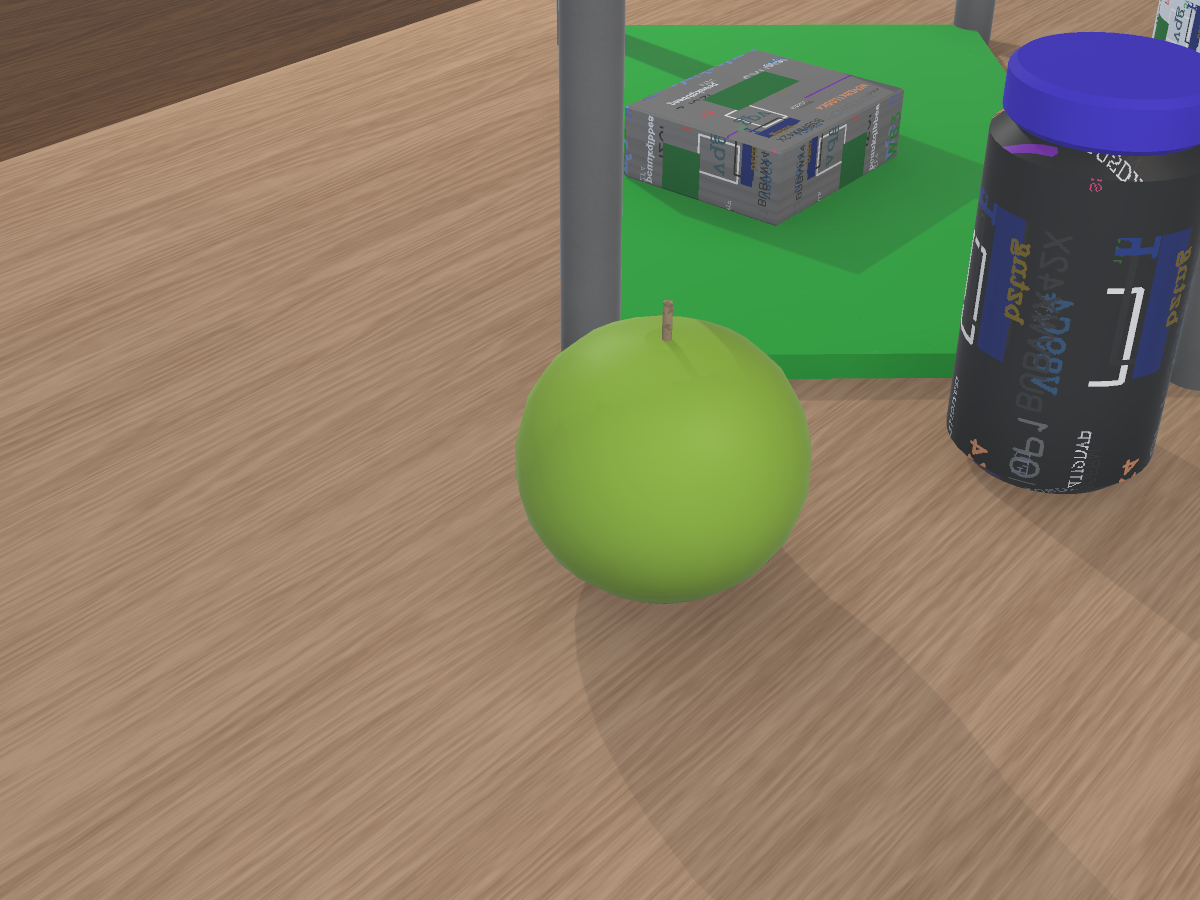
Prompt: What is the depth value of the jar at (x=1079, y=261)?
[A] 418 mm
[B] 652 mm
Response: [A]

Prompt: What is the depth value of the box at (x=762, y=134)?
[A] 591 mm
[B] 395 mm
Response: [A]

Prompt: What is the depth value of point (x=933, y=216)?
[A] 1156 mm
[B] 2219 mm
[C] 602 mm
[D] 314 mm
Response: [C]

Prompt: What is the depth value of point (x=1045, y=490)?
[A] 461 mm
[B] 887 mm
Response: [A]

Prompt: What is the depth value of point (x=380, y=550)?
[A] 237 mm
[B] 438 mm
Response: [B]

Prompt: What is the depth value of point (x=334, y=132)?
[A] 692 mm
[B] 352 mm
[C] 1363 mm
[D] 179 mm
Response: [A]

